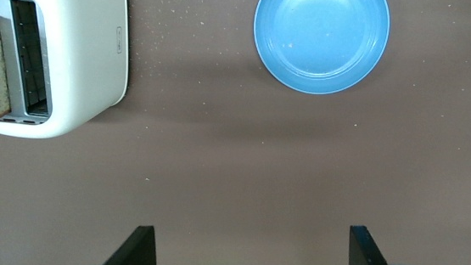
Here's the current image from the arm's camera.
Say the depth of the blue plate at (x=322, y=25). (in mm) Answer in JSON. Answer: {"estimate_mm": 498}
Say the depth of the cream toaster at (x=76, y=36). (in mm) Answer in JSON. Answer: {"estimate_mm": 363}
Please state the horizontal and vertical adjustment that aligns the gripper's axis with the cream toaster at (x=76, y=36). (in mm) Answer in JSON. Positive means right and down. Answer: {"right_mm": -210, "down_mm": -123}
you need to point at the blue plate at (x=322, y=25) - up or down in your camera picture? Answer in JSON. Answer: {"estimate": "up"}
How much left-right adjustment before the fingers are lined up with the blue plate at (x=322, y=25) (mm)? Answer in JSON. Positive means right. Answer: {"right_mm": 82}
